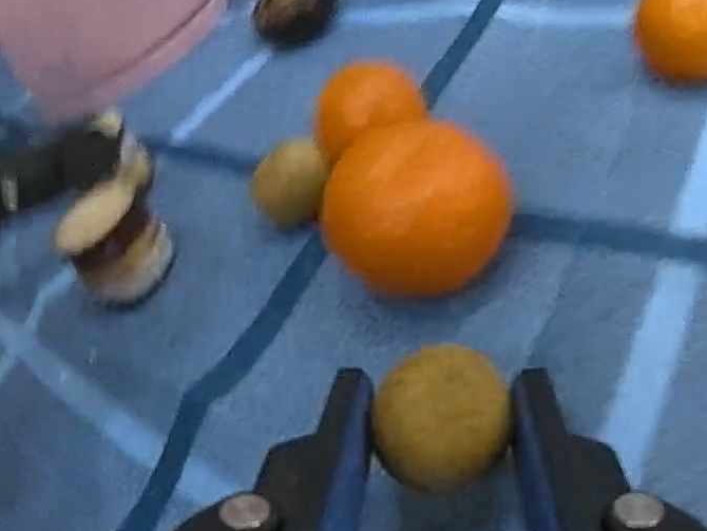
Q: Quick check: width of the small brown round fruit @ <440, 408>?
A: 2.4 cm
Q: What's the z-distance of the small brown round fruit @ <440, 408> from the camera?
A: 10.8 cm
